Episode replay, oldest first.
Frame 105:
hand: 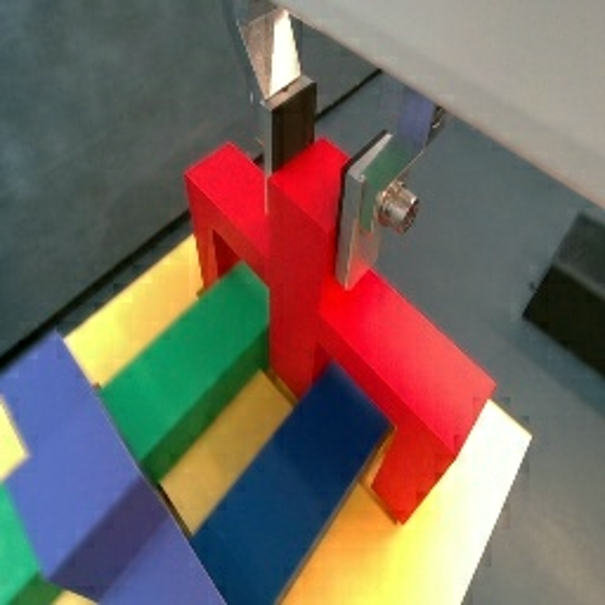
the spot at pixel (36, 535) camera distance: 10 cm
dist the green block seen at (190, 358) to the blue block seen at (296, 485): 7 cm
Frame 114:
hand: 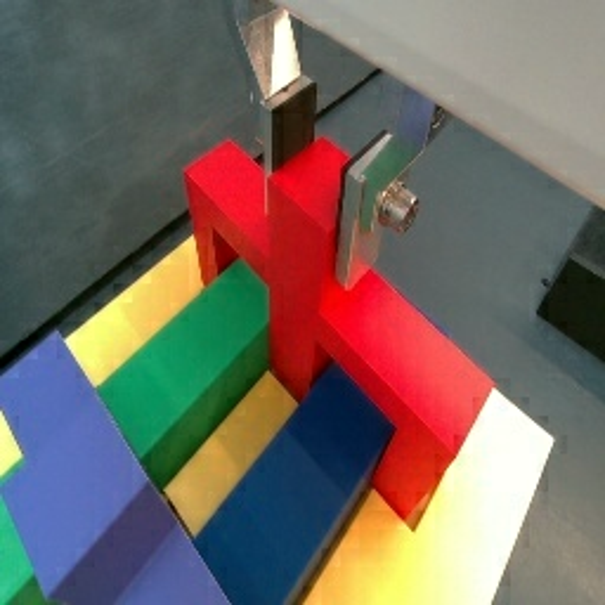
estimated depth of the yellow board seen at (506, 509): 17 cm
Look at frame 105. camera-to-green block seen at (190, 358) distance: 19 cm
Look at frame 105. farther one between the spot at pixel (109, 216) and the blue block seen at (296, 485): the spot at pixel (109, 216)
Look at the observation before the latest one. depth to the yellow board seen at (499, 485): 19 cm
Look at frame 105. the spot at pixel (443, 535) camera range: 18 cm
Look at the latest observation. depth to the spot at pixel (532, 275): 32 cm
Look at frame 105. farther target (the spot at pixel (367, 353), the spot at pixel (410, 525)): the spot at pixel (410, 525)
